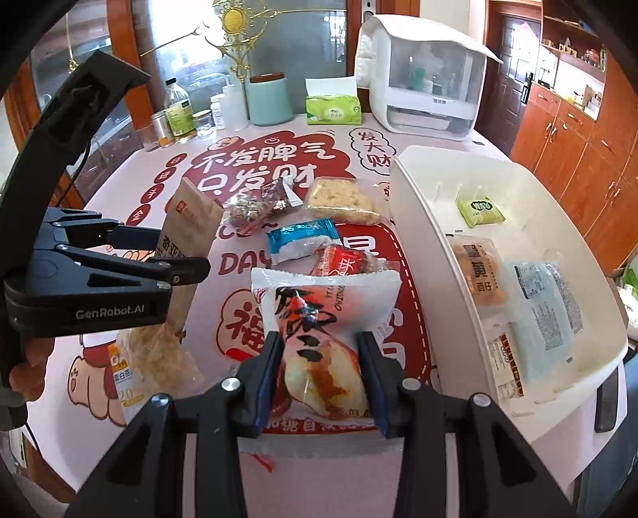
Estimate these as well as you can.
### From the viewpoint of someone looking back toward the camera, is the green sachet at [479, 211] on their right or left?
left

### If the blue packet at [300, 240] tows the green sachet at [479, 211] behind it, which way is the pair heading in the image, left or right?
left

